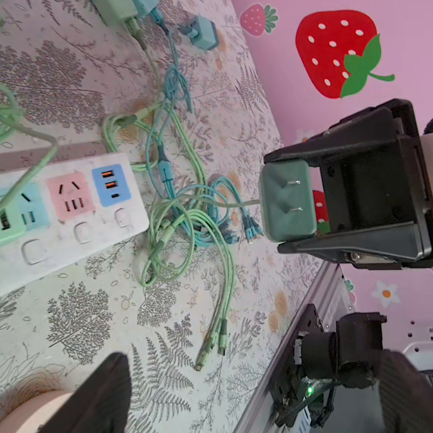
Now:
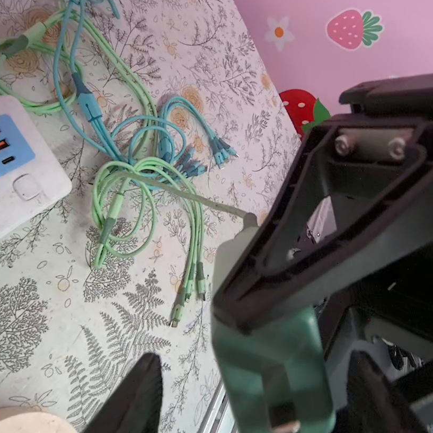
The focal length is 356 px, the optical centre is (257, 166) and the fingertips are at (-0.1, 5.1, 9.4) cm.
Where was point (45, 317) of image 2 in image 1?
[109, 326]
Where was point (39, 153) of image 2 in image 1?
[133, 196]
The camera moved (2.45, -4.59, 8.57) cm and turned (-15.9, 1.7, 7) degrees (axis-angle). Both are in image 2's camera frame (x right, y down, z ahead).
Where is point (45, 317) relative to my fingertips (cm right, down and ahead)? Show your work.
Same point in image 1: (109, 326)
Lens distortion: small
Corrected for the turn = (109, 326) rotated by (15.9, -1.7, -7) degrees = (123, 235)
Disparity in y = 235 - 317 = -82 px
Pixels from centre = 235 - 166 = 69 px
Depth = (focal length * move down - pixels from centre * move ahead) / disparity = (356 * (-4.59) - 69 * 8.57) / (-82) = (-1634.04 - 591.33) / (-82) = -2225.37 / (-82) = 27.1 cm
Right of the camera ≈ -16.1 cm
Down from the camera ≈ 10.7 cm
Offset = (right, down, depth) - fingertips = (-16.1, 10.7, 27.1) - (-0.1, 5.1, 9.4) = (-16.0, 5.6, 17.7) cm
Is that point where the fingertips would close? no
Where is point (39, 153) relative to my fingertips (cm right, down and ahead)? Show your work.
Same point in image 1: (133, 196)
Lens distortion: small
Corrected for the turn = (133, 196) rotated by (15.9, -1.7, -7) degrees = (118, 112)
Disparity in x = 118 - 39 = 79 px
Pixels from centre = 118 - 257 = -139 px
Depth = (focal length * move right - pixels from centre * move ahead) / disparity = (356 * 2.45 - (-139) * 8.57) / 79 = (872.2 - (-1191.23)) / 79 = 2063.43 / 79 = 26.1 cm
Right of the camera = (x - centre x) * depth / focal length = (39 - 257) * 26.1 / 356 = -16.0 cm
Down from the camera = (y - centre y) * depth / focal length = (153 - 166) * 26.1 / 356 = -1.0 cm
Offset = (right, down, depth) - fingertips = (-16.0, -1.0, 26.1) - (-0.1, 5.1, 9.4) = (-15.9, -6.1, 16.7) cm
Is that point where the fingertips would close? no
